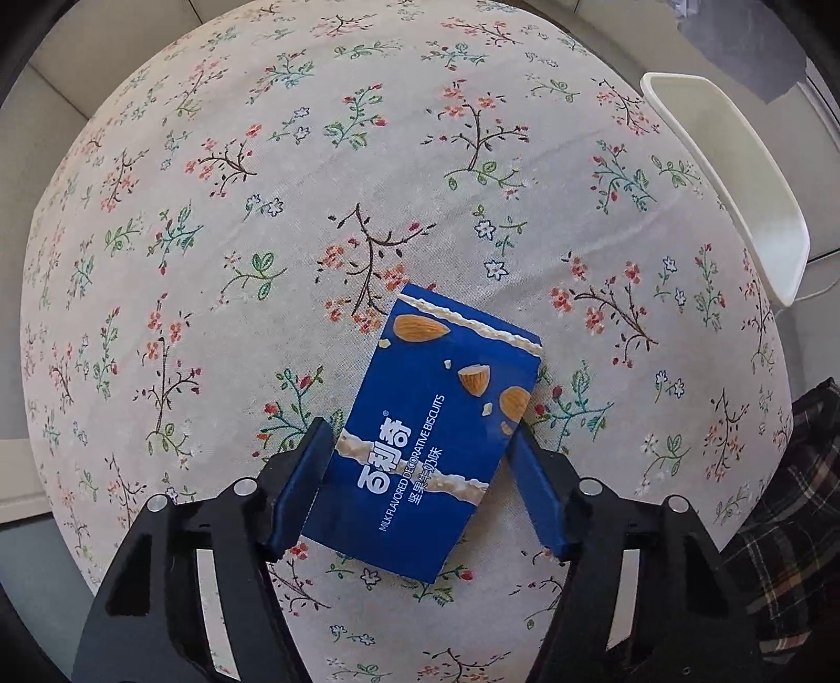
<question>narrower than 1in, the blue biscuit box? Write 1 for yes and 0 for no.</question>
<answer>0</answer>
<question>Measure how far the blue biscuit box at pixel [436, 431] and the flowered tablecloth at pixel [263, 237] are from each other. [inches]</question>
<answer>4.5in</answer>
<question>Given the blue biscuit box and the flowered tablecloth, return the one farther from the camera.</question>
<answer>the flowered tablecloth</answer>
